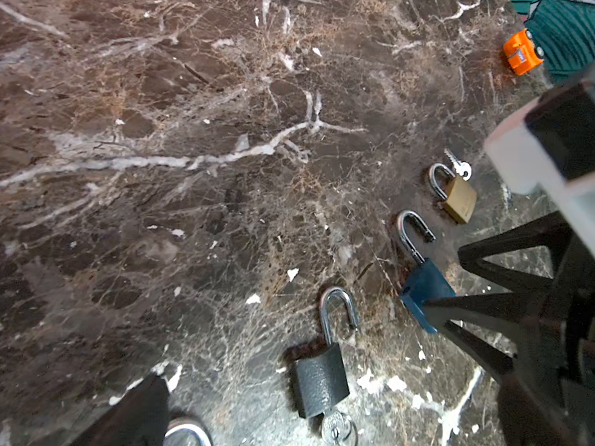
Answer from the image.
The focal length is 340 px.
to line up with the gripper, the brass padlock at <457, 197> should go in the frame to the left.
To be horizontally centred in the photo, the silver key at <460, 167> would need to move left.
